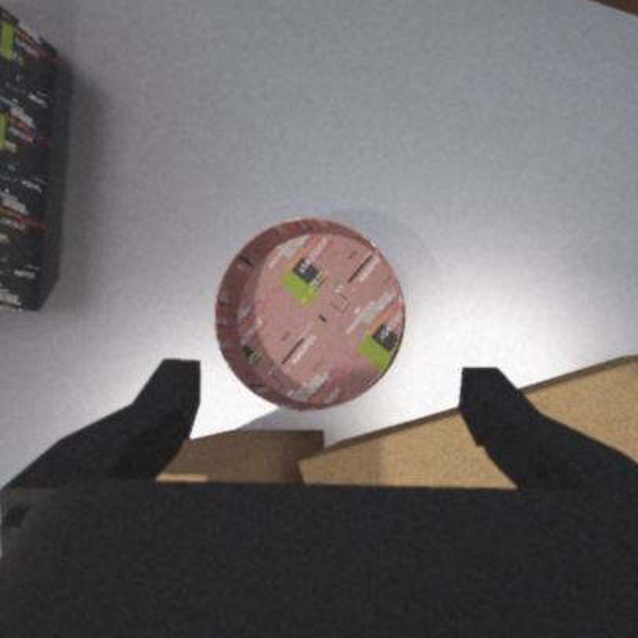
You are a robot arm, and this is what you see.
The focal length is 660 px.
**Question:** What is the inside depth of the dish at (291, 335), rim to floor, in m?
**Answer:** 0.031

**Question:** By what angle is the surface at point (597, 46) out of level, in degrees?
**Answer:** 0

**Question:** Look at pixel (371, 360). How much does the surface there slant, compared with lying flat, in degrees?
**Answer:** 0

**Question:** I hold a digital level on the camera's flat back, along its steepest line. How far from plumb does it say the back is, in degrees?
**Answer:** 77

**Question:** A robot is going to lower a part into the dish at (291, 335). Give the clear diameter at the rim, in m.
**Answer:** 0.097

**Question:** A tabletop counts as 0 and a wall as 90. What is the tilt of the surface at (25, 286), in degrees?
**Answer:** 90

